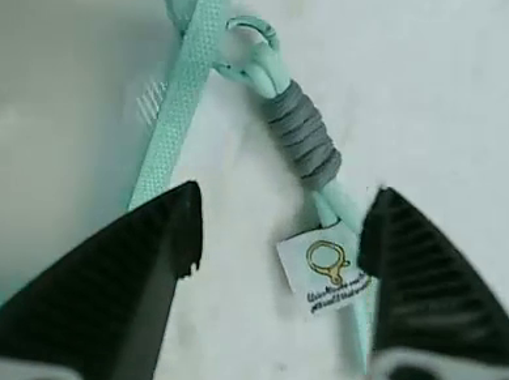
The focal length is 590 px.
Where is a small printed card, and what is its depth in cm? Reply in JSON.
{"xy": [326, 278], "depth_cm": 21.6}
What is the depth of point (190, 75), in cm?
19.2
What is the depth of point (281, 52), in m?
0.211
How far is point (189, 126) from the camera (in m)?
0.202
